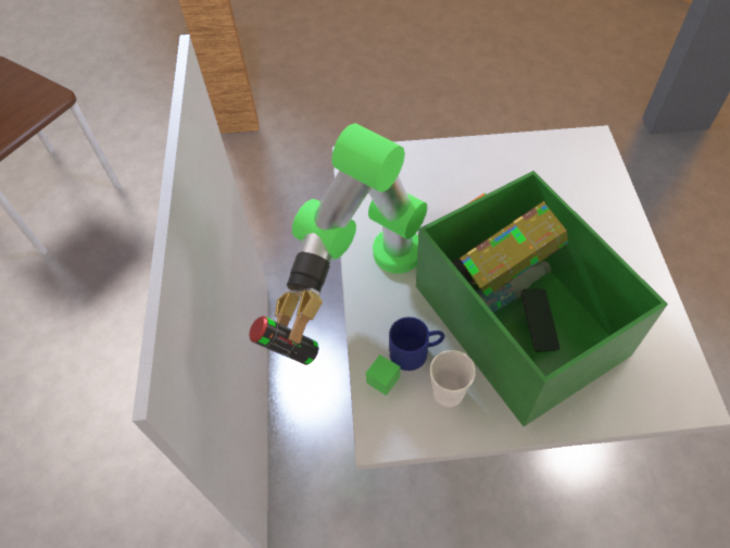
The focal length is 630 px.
Question: please estimate depth for pixel <488, 253>
A. 1.88 meters
B. 0.85 meters
C. 2.80 meters
D. 1.27 meters
Answer: D.

Question: Give me the range from the camera to the block at <382, 374>.
A. 1.29 meters
B. 2.50 meters
Answer: A.

Question: Let me check the distance from the block at <382, 374> to the cup at <451, 376>.
A. 0.07 meters
B. 0.15 meters
Answer: B.

Question: Determine whether the phone at <540, 320> is located at a distance greater than 0.8 meters from the camera.
A. No
B. Yes
Answer: B.

Question: Between pixel <564, 383> and the mug at <411, 339>, which is at greater depth?
A. the mug at <411, 339>
B. pixel <564, 383>
Answer: A.

Question: Tell me: pixel <654, 485> or the cup at <451, 376>, which is nearer the camera?
A. pixel <654, 485>
B. the cup at <451, 376>
Answer: B.

Question: Along the viewing direction, how far away is pixel <457, 212>?
A. 1.30 meters
B. 0.22 meters
C. 0.72 meters
D. 0.40 meters
Answer: A.

Question: The phone at <540, 320> to the mug at <411, 339>, how far?
A. 0.29 meters
B. 0.46 meters
C. 0.74 meters
Answer: A.

